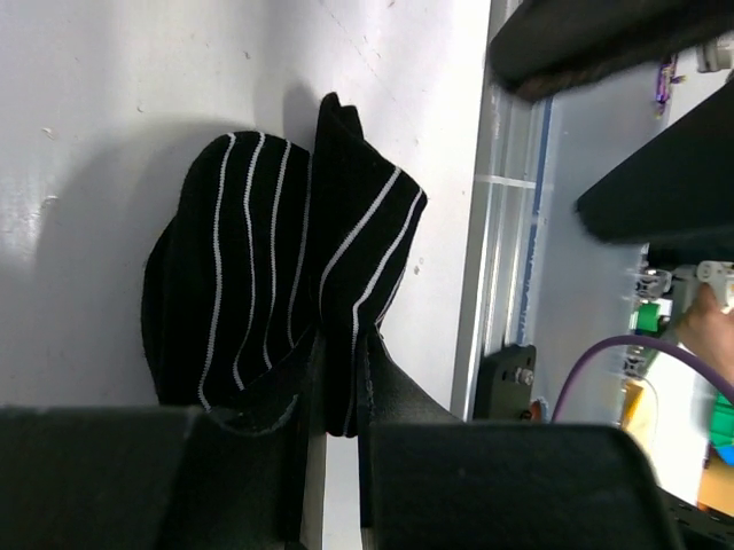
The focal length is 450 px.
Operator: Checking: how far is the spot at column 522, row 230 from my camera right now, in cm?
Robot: 28.2 centimetres.
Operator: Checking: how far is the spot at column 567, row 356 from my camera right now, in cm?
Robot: 40.9 centimetres.
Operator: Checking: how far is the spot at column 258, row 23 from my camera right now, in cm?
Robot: 12.3 centimetres.
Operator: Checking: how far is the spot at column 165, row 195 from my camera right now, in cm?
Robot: 11.1 centimetres.
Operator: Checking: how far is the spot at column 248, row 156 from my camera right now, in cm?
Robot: 11.9 centimetres.
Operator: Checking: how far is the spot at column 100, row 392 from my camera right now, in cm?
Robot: 10.5 centimetres.
